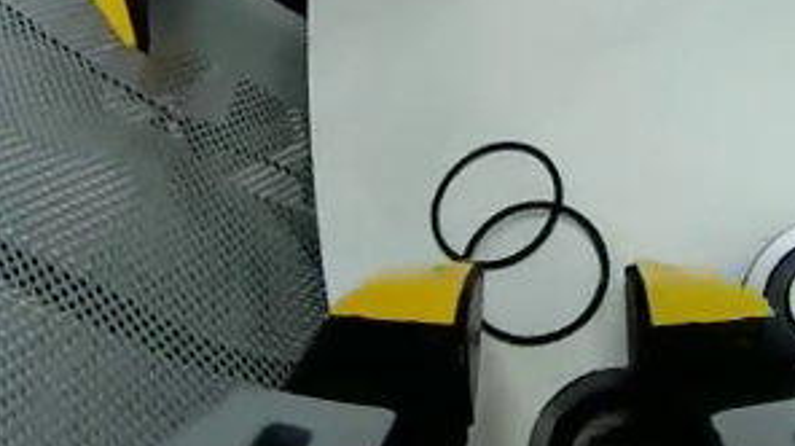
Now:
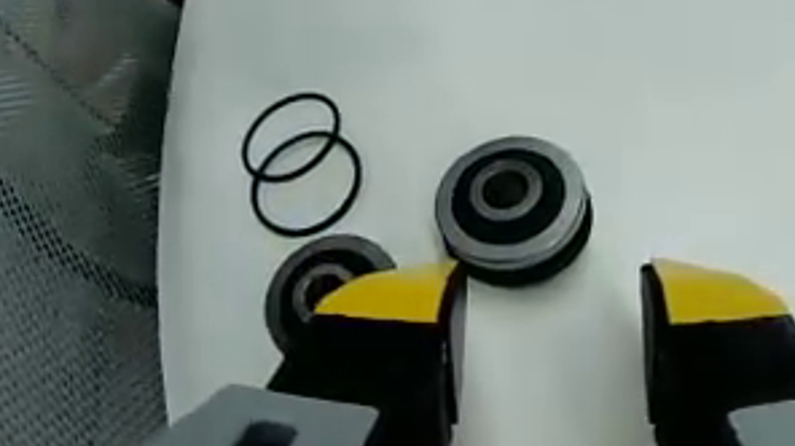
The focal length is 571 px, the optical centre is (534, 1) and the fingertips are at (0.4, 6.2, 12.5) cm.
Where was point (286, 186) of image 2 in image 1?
[509, 272]
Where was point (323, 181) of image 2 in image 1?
[559, 268]
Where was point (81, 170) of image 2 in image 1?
[217, 244]
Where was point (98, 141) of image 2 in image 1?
[230, 200]
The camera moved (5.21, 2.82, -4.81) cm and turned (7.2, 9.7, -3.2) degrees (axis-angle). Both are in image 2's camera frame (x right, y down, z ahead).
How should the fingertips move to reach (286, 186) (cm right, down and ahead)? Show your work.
Match in image 1: (509, 272)
Lens distortion: noticeable, but triangulation still works here
Corrected for the turn = (509, 272) rotated by (-7.2, -9.7, 3.2) degrees = (386, 370)
Shift in y = 370 - 186 = 184 px
Pixels from centre = 370 - 1 = 369 px
Depth = (focal length · move down - pixels from centre · move ahead) / shift = (571 · 2.82 - 369 · (-4.81)) / 184 = (1610.22 - (-1774.89)) / 184 = 3385.11 / 184 = 18.4 cm
Right of the camera ≈ -9.0 cm
Down from the camera ≈ 6.7 cm
Offset = (right, down, depth) - fingertips = (-9.0, 6.7, 18.4) - (0.4, 6.2, 12.5) = (-9.4, 0.5, 5.9) cm
Is that point where the fingertips would close? no
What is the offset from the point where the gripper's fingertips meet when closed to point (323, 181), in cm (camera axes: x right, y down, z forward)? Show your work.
Match in image 1: (559, 268)
Lens distortion: noticeable, but triangulation still works here
Corrected for the turn = (559, 268) rotated by (-7.2, -9.7, 3.2) degrees = (442, 363)
Shift in y = 363 - 181 = 182 px
Pixels from centre = 363 - 1 = 362 px
Depth = (focal length · move down - pixels from centre · move ahead) / shift = (571 · 2.82 - 362 · (-4.81)) / 182 = (1610.22 - (-1741.22)) / 182 = 3351.44 / 182 = 18.4 cm
Right of the camera ≈ -7.4 cm
Down from the camera ≈ 6.3 cm
Offset = (right, down, depth) - fingertips = (-7.4, 6.3, 18.4) - (0.4, 6.2, 12.5) = (-7.8, 0.1, 5.9) cm
Is that point where the fingertips would close? no
